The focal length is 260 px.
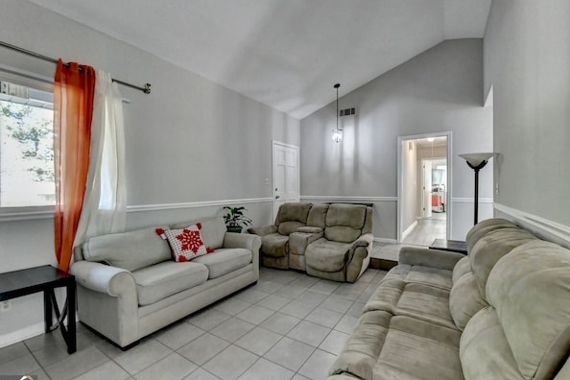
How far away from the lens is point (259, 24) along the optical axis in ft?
10.1

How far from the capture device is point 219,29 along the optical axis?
2.97 meters

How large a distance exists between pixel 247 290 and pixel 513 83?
3.28 metres

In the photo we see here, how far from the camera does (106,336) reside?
2111 millimetres

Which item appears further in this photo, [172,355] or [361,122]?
[361,122]

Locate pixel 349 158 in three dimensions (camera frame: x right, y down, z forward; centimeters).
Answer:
(136, -66, 550)

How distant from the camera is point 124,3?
94.9 inches

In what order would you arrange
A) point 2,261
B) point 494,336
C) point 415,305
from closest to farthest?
point 494,336 → point 415,305 → point 2,261

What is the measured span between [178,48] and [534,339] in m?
3.75

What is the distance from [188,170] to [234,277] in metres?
1.58

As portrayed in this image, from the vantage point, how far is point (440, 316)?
160 cm

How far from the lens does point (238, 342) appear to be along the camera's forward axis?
2.12m

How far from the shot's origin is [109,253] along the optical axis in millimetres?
2378

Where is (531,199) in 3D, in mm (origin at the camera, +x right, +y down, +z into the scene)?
(1591, 59, 1692)

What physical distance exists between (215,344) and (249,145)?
3.22m

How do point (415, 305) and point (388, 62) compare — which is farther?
point (388, 62)

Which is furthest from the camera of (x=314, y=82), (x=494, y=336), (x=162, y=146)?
(x=314, y=82)

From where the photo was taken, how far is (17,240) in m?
2.15

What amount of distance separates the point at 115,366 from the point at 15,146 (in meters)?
1.97

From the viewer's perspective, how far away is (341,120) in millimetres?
5577

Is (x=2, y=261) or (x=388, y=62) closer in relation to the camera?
(x=2, y=261)

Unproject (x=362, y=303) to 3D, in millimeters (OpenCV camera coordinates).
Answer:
(826, 1217, 2788)

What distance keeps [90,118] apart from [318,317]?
2.86m
